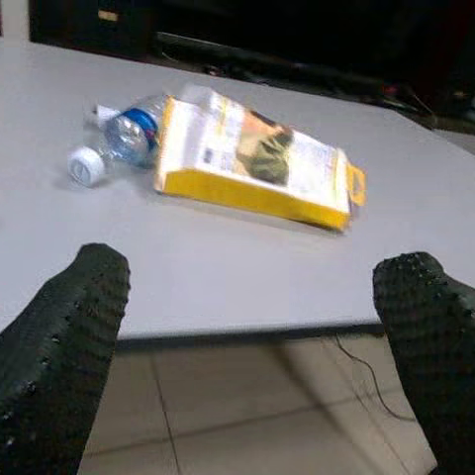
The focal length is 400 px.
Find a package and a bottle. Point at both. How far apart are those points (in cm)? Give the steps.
Package: pixel (227, 155), depth ≈ 36.1 cm
Bottle: pixel (125, 138), depth ≈ 37.6 cm
Offset in the image plane ≈ 9.7 cm
Depth offset = 37.6 − 36.1 = 1.5 cm
Distance = √(offset in the image plane² + depth offset²) = √(9.7² + 1.5²) = 9.8 cm
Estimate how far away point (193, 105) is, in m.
0.390
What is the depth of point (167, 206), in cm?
34.5
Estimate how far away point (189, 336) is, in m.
0.234
